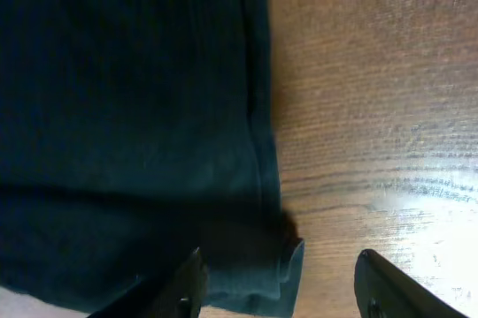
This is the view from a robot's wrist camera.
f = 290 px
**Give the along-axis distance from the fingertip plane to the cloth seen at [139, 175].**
The cloth: 6.8 centimeters.

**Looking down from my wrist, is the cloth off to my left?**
yes

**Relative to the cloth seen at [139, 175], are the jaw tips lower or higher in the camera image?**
In the camera image, the jaw tips appear lower than the cloth seen at [139, 175].

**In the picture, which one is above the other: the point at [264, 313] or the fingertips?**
The fingertips appear above the point at [264, 313] in the picture.

